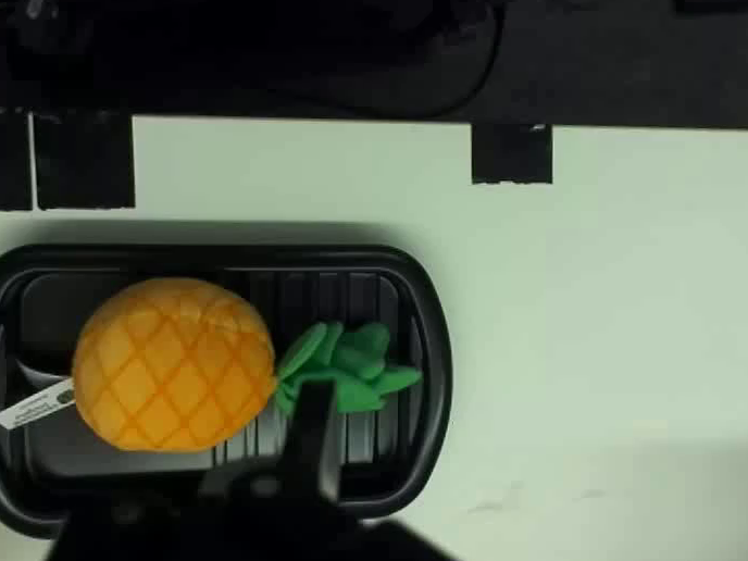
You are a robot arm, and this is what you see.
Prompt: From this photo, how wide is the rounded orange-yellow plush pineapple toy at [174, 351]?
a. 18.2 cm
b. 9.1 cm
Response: b

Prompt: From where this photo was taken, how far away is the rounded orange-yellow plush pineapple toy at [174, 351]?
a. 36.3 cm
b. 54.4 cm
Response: a

